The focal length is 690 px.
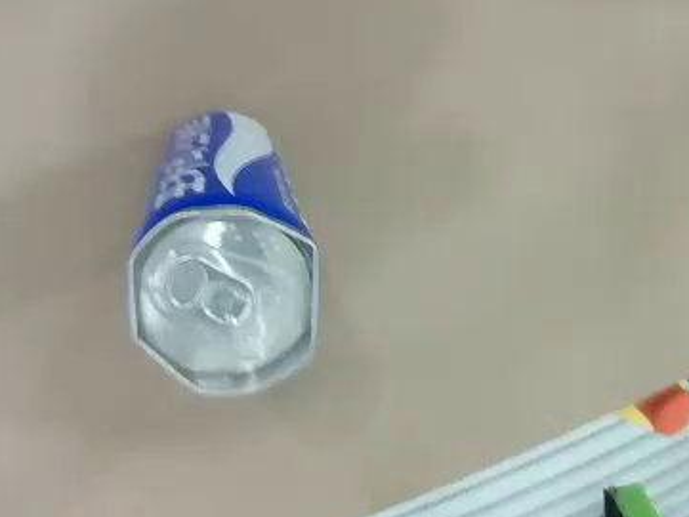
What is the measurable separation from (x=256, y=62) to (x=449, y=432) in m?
0.228

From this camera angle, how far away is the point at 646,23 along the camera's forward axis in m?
0.305

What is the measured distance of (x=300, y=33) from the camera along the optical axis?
0.884ft

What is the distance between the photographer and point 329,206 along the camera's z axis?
304 millimetres

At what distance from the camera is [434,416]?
1.216 ft

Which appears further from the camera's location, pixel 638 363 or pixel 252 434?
pixel 638 363

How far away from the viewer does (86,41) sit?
248 millimetres

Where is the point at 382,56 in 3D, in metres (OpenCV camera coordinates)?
(0.015, -0.085, 0.282)

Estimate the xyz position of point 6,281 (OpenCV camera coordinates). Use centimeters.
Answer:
(-14.7, 0.8, 27.6)

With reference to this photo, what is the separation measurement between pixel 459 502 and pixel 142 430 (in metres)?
0.319

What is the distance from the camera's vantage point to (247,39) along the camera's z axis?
0.868ft

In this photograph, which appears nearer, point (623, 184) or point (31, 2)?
point (31, 2)

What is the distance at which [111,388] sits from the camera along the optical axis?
311mm

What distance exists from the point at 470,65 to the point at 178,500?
26.5 cm

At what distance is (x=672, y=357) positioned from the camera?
15.98 inches

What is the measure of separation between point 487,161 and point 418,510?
33.7 centimetres

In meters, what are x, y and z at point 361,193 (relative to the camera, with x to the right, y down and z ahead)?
(0.007, -0.029, 0.305)

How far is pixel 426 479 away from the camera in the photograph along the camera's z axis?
0.389 meters

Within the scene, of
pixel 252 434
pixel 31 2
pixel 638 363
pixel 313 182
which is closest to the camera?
pixel 31 2

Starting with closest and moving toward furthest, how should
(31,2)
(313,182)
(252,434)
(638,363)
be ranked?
(31,2) < (313,182) < (252,434) < (638,363)

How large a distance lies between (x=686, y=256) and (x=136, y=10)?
0.322 metres

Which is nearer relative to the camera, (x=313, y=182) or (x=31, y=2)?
(x=31, y=2)

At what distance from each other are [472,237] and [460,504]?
1.012ft
